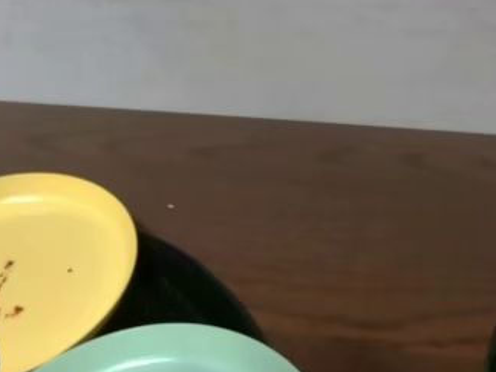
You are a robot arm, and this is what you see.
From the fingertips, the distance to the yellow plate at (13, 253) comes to 316 millimeters.
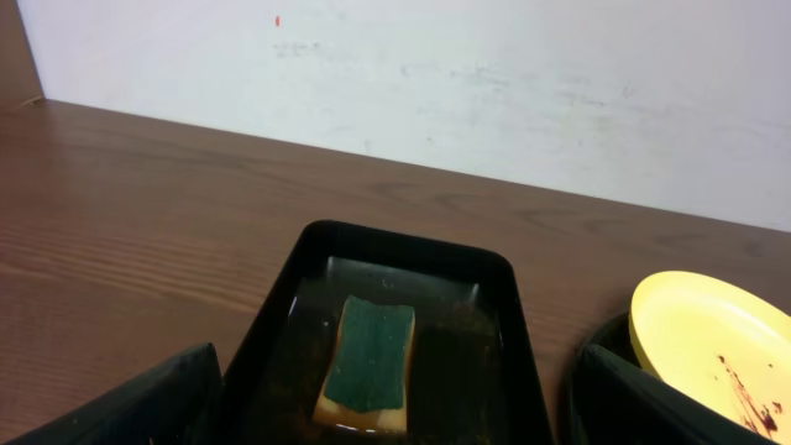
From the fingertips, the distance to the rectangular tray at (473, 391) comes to 213 millimeters.
